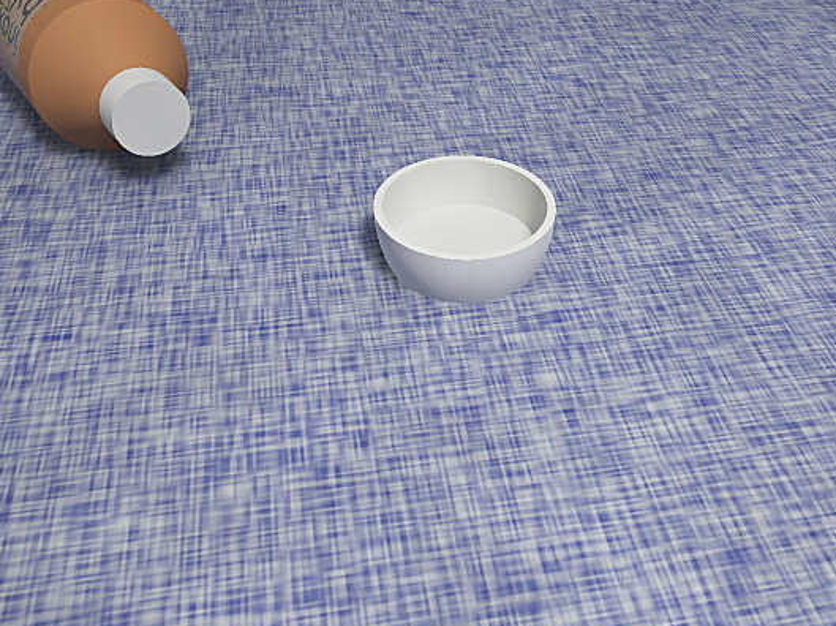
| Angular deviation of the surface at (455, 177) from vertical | 6 degrees |
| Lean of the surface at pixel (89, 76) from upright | 34 degrees |
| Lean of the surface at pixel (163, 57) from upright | 25 degrees |
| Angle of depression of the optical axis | 41 degrees |
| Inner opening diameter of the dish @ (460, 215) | 2 in |
